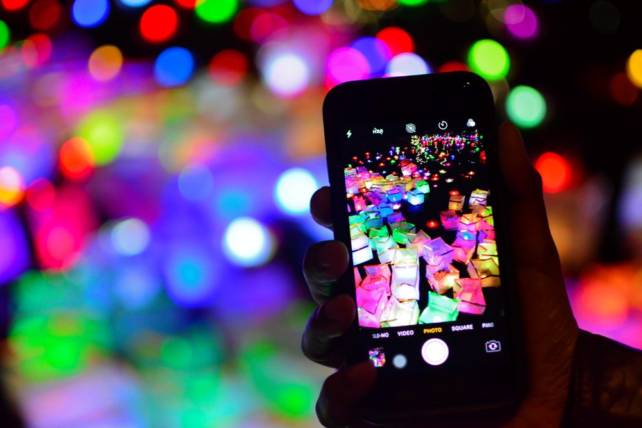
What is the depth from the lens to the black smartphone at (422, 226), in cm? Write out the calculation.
Edge pixels: (404, 75), (442, 415)
True size across the line of sight ≈ 14.1 cm
Apparent size = √((442 - 404)² + (415 - 75)²) = 342 px
Focal length ≈ 790 px
Distance from the camera = focal length × true size / apparent size = 790 × 14.1 / 342 = 32.6 cm
